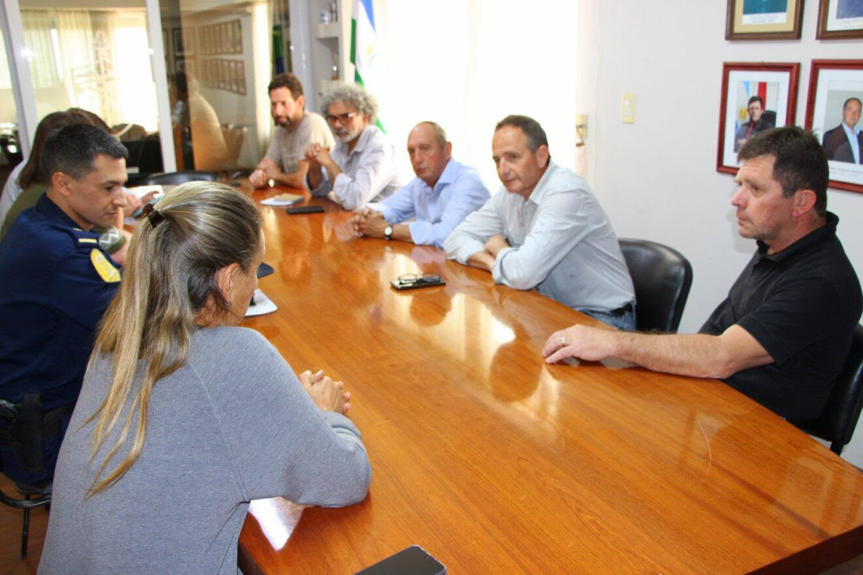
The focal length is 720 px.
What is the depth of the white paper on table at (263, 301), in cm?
232.4
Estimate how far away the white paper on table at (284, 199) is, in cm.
423.8
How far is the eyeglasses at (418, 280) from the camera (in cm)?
252.7
